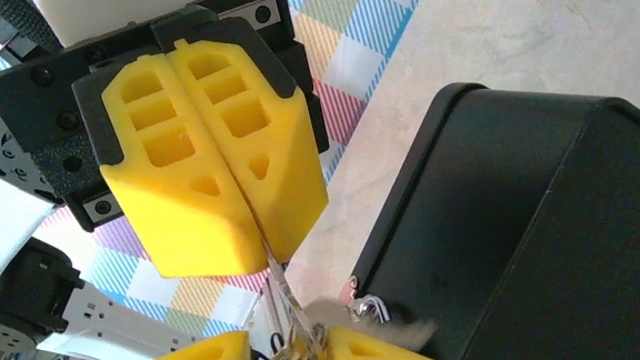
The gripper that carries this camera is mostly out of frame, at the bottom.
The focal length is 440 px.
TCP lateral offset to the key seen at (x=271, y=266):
Left: 3 millimetres.
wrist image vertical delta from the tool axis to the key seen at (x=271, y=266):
Up: 19 millimetres.
